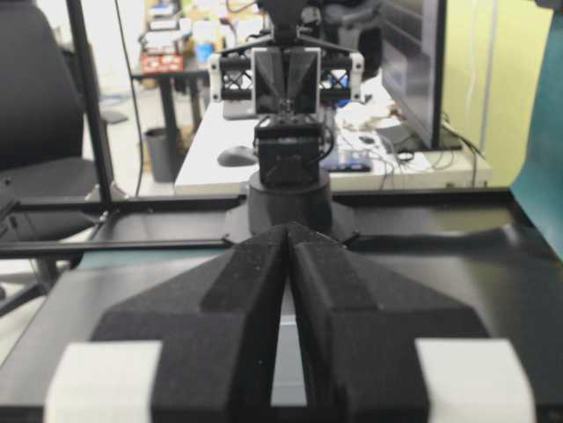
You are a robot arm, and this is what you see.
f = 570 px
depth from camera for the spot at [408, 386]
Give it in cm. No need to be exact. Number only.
8
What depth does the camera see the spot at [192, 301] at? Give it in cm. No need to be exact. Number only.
9
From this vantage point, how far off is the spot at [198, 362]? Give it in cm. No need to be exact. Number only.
8
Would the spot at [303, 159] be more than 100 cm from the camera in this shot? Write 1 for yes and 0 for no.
0
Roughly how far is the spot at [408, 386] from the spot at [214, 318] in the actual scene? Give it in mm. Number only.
29
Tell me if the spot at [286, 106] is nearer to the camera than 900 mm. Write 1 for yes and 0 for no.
1
